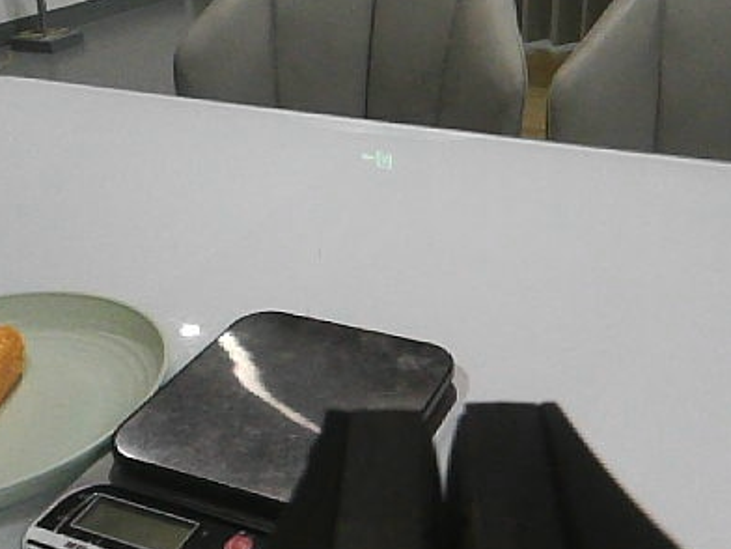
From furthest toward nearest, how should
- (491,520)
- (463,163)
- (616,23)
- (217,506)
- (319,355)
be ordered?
(616,23)
(463,163)
(319,355)
(217,506)
(491,520)

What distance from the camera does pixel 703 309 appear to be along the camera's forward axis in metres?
0.608

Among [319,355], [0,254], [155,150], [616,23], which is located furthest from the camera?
[616,23]

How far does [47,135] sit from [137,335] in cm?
47.6

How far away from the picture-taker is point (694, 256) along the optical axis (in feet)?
2.211

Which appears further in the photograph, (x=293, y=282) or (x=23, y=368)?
(x=293, y=282)

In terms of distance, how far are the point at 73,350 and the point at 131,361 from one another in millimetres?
44

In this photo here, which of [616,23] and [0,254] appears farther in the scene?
[616,23]

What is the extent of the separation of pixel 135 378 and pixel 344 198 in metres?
0.297

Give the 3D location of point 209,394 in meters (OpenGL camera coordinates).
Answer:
(-0.079, -0.061, -0.481)

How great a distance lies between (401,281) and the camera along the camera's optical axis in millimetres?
660

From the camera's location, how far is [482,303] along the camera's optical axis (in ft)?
2.052

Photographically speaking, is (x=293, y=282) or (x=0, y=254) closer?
(x=293, y=282)

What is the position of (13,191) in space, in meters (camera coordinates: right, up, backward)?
(-0.311, 0.075, -0.838)

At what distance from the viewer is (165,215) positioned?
78.0 centimetres

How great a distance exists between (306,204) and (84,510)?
40.1 cm

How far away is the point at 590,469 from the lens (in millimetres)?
96

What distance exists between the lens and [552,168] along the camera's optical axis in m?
0.838

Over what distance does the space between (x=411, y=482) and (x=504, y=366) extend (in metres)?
0.473

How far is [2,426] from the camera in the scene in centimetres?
51.8

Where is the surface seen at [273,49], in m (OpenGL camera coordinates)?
(-0.128, 0.313, -1.275)

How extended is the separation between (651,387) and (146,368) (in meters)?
0.295

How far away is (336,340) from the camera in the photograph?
0.521m
